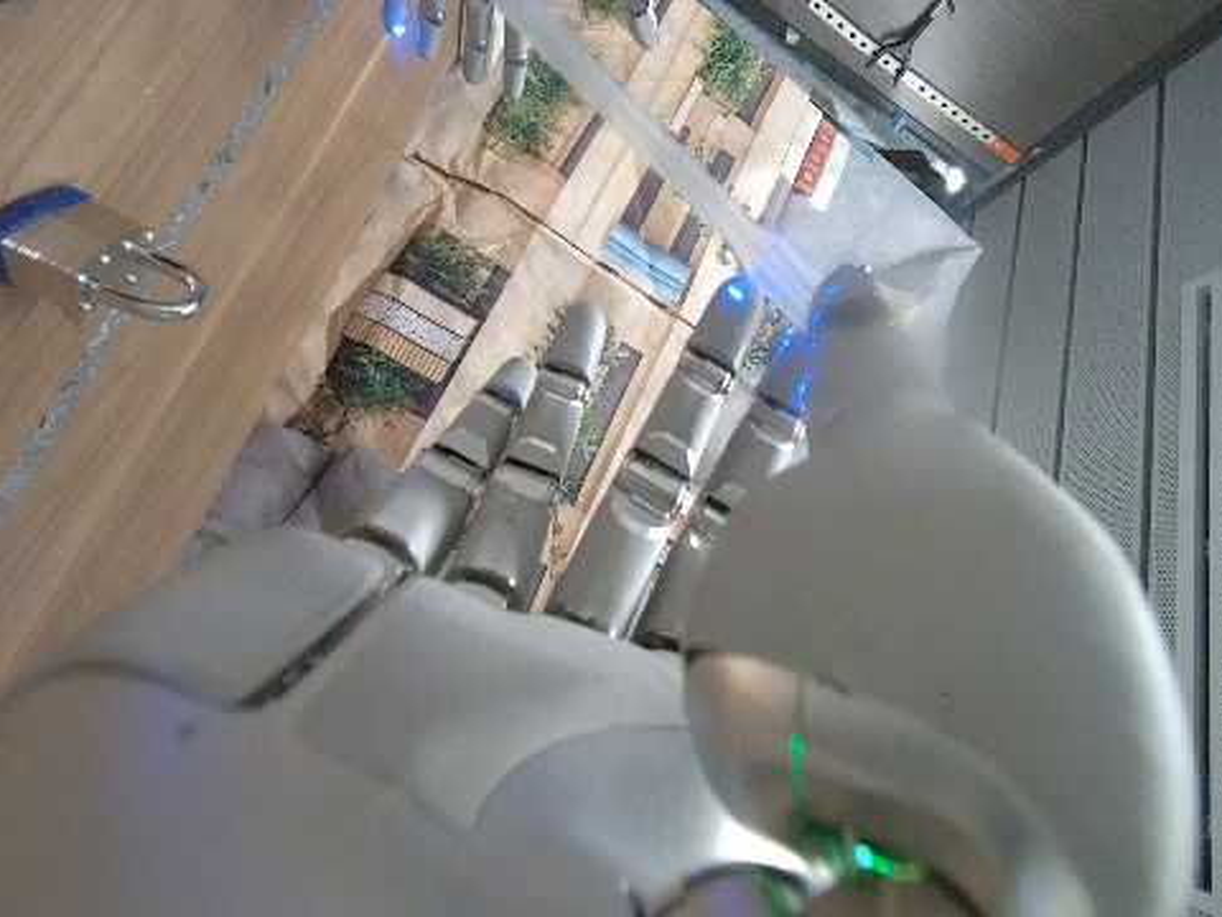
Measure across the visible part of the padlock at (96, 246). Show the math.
Actual span ≈ 5.0 cm
Opposite edges: (66, 308), (114, 212)
Span in pixels = √((114 − 66)² + (308 − 212)²) = 107 px
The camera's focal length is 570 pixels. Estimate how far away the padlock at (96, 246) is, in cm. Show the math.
Depth = focal length × actual span / span in pixels = 570 × 5.0 / 107 = 26.6 cm
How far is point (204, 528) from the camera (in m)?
0.56
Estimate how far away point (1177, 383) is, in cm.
127.1
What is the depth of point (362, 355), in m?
0.63
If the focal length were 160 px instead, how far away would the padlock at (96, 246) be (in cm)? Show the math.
Depth = focal length × actual span / span in pixels = 160 × 5.0 / 107 = 7.5 cm
